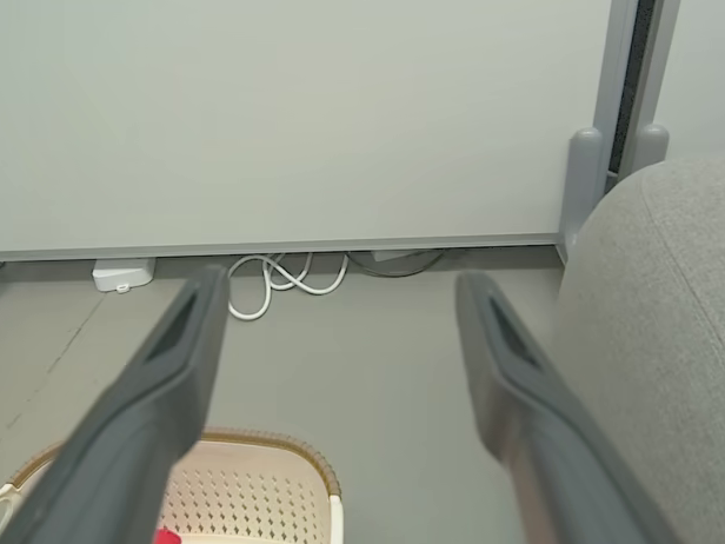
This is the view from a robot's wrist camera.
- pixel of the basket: (258, 522)
